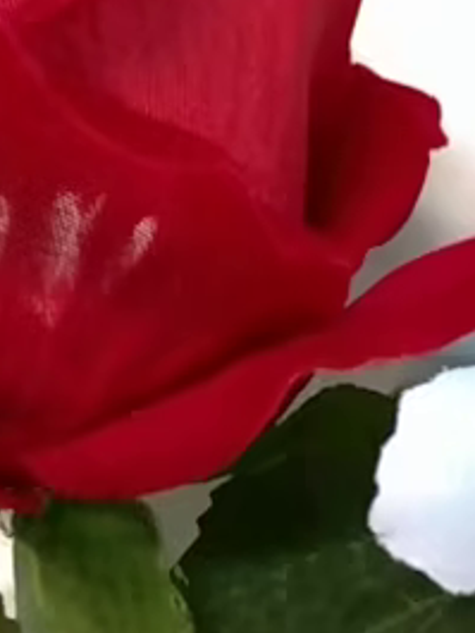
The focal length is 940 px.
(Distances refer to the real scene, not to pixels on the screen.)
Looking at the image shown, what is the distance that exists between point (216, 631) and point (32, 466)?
28mm

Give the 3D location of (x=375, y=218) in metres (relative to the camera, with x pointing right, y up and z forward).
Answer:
(0.013, 0.009, 0.091)

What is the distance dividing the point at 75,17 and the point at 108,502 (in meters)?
0.041

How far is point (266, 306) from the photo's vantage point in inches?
3.00

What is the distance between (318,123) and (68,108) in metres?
0.041

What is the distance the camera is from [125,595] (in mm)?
75

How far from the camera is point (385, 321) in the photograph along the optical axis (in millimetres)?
80

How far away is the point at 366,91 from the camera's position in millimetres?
102

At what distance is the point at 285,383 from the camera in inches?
2.82

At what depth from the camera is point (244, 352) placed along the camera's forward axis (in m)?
0.079

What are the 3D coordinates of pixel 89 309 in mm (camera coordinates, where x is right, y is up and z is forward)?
(-12, 1, 74)

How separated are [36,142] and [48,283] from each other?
14 mm

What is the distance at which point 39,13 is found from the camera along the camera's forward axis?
0.068m

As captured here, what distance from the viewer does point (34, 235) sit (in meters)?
0.069

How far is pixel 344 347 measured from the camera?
0.075 metres

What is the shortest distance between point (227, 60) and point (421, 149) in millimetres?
27

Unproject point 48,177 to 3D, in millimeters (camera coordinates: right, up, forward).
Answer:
(-13, 9, 64)
